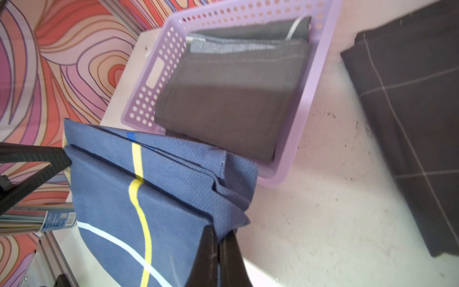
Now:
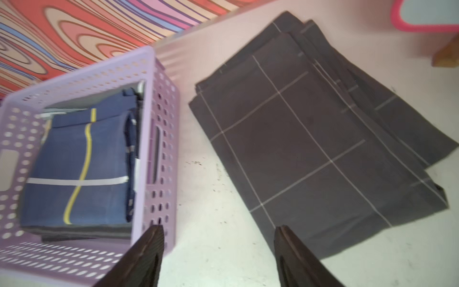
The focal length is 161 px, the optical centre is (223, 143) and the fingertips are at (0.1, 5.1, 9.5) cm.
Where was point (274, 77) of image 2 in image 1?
out of view
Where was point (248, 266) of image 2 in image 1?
[370, 228]
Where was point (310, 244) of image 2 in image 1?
out of view
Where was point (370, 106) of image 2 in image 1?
out of view
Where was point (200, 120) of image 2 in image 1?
[354, 71]
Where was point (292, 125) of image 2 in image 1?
out of view
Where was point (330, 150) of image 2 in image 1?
out of view
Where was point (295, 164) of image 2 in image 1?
out of view
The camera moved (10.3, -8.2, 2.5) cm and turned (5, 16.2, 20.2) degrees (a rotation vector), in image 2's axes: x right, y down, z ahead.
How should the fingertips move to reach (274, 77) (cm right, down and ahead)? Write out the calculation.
Same point in image 1: out of view, so can't triangulate
Depth by eye ≈ 21.8 cm
Right of the camera ≈ 6.9 cm
Down from the camera ≈ -8.3 cm
Offset = (right, down, depth) − fingertips = (6.9, -8.3, 21.8) − (0.1, 5.1, 9.5) = (6.8, -13.4, 12.3) cm
Would closing now pinch that exact spot? no
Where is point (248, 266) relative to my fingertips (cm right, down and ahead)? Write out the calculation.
Same point in image 1: (370, 228)
Lens distortion: small
Without the rotation = (370, 228) rotated by (-5, -16.2, -20.2) degrees = (323, 187)
Disparity in y = 187 − 266 = -79 px
Pixels from centre = 187 − 143 = 44 px
Depth = (focal length × move down − pixels from centre × move ahead) ÷ disparity = (161 × (-8.2) − 44 × 2.5) ÷ (-79) = (-1320.2 − 110) ÷ (-79) = -1430.2 ÷ (-79) = 18.1 cm
Right of the camera ≈ 2.8 cm
Down from the camera ≈ 12.9 cm
Offset = (right, down, depth) − fingertips = (2.8, 12.9, 18.1) − (0.1, 5.1, 9.5) = (2.7, 7.8, 8.6) cm
Would closing now pinch that exact spot? no
